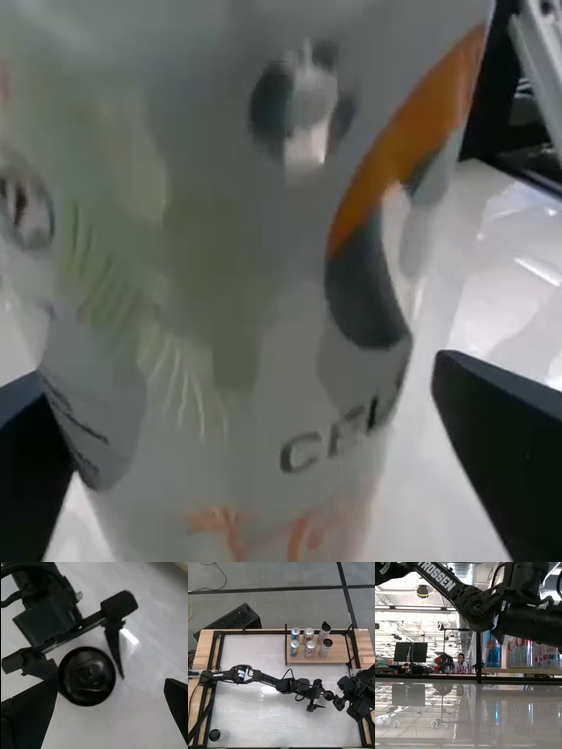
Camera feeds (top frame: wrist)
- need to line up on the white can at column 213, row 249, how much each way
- Left: 1.0 cm, up: 4.1 cm.
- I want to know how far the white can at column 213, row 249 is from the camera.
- 5.3 cm.
